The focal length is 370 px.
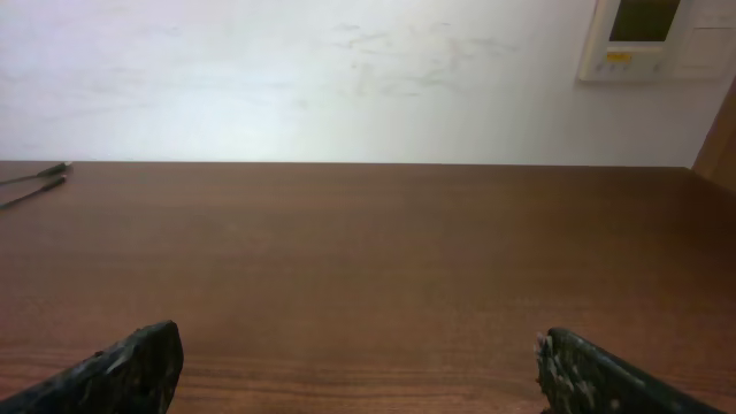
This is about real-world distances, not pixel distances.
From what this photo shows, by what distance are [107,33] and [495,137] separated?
23.73 inches

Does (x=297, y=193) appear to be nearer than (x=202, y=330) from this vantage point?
No

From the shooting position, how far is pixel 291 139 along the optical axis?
0.611 metres

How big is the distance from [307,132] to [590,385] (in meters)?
0.569

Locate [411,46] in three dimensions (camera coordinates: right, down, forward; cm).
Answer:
(6.7, -23.2, 54.0)

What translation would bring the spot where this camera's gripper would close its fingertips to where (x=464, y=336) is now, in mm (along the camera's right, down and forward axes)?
(83, 74, 216)

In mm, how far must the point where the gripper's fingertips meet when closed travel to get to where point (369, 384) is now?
201

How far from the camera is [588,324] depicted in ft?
1.059

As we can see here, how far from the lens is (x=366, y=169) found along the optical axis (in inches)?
23.81

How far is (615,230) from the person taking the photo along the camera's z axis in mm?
454

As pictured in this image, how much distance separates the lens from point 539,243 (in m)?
0.430

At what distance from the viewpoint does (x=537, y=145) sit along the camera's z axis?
61.7 centimetres

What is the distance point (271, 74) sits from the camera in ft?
1.834

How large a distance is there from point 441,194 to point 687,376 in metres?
0.320

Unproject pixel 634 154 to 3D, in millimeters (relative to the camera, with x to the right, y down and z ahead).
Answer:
(455, -88, 625)

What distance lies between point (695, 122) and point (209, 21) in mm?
767

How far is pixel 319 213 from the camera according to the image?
481 mm

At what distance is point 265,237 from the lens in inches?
17.04

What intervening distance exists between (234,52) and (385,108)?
239 millimetres

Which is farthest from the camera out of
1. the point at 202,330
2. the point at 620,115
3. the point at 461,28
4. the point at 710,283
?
the point at 620,115

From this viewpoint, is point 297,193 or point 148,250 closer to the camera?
point 148,250

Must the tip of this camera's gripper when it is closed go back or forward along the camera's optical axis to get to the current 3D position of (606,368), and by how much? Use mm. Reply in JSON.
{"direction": "back", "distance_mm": 24}

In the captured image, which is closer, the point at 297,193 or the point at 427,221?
the point at 427,221

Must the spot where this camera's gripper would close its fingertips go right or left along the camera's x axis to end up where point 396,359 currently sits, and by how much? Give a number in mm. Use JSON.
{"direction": "right", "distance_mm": 25}

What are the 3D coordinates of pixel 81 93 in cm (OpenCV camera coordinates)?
(-43.9, -17.4, 57.1)

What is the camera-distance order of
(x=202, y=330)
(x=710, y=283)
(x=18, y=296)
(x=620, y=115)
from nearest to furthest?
1. (x=202, y=330)
2. (x=18, y=296)
3. (x=710, y=283)
4. (x=620, y=115)

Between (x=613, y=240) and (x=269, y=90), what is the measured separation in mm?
508
